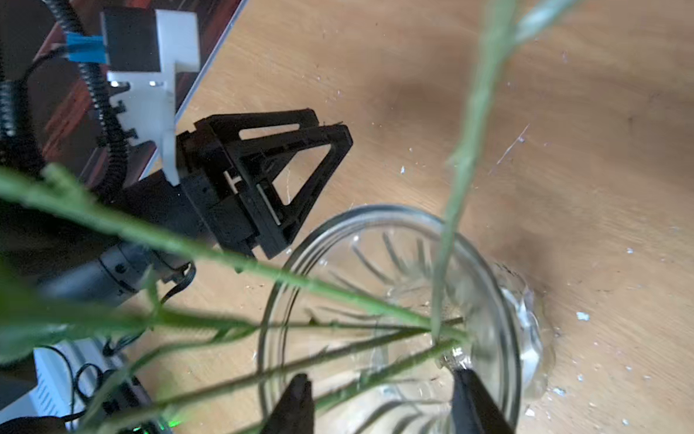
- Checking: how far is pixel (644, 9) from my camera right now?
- The depth is 0.305 m.
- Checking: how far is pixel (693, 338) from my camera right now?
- It's roughly 0.258 m from the lens.
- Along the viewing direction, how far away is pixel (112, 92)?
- It's 0.222 m away.
